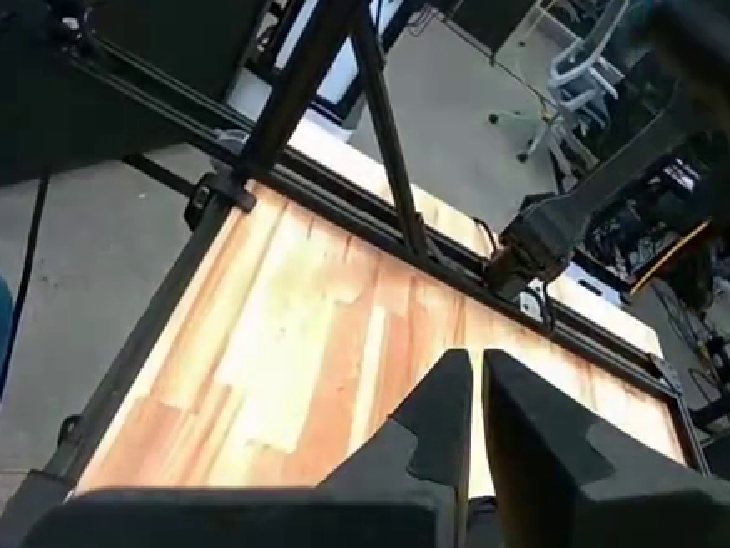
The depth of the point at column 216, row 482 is 415mm.
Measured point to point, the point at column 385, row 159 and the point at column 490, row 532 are 414mm apart.
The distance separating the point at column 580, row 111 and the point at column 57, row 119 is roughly 3183mm.
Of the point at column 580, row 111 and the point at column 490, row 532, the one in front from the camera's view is the point at column 490, row 532.
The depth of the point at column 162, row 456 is 408mm.
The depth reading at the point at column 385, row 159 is 639mm.
